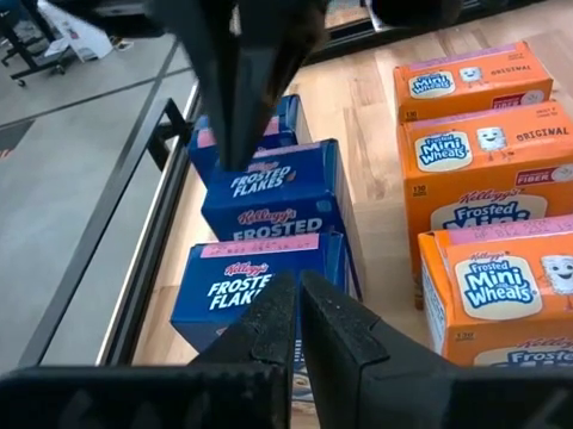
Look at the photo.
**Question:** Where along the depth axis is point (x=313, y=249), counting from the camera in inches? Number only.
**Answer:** 6.3

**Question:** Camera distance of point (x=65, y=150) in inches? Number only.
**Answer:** 101.3

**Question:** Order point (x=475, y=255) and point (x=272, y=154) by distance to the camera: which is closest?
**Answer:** point (x=475, y=255)

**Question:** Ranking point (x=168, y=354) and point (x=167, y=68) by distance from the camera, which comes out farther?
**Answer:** point (x=167, y=68)

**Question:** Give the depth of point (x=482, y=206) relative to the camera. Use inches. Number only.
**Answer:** 7.4

